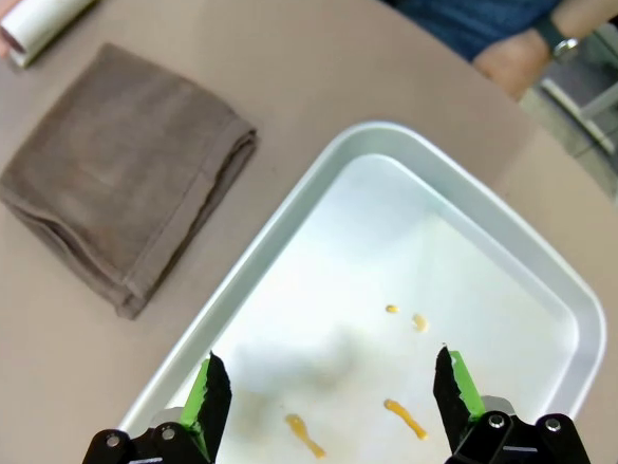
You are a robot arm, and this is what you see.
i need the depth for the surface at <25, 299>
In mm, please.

The depth is 238 mm.

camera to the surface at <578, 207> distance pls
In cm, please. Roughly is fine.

The camera is 31 cm from the surface at <578, 207>.

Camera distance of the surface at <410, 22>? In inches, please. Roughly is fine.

Its depth is about 13 in.

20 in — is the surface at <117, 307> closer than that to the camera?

yep

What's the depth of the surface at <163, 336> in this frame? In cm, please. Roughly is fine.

That's 25 cm.

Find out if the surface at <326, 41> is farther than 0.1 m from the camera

yep

